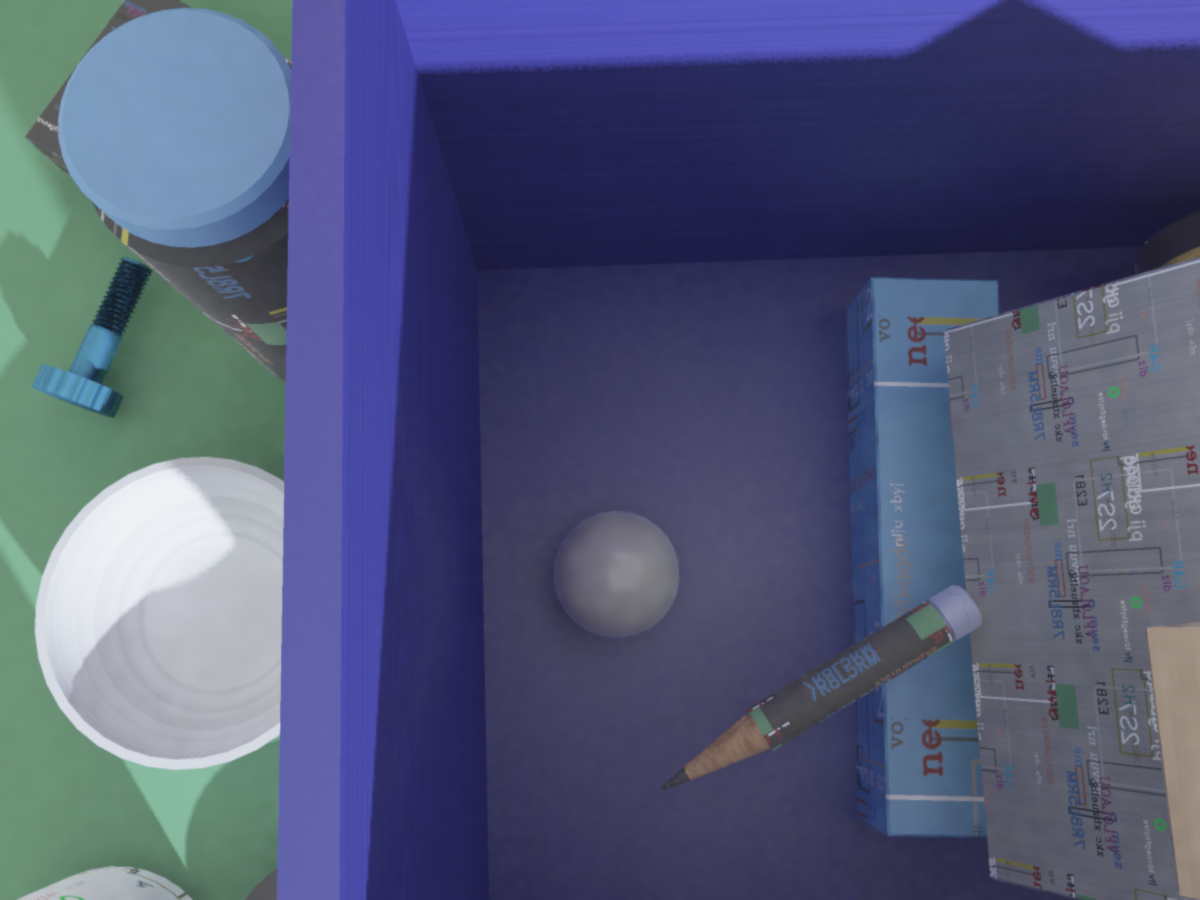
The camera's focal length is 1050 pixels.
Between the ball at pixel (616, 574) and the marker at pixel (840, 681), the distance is 78mm.
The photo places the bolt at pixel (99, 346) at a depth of 377mm.
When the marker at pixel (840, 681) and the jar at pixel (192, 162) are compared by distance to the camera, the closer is the jar.
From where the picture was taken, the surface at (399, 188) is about 231mm away.
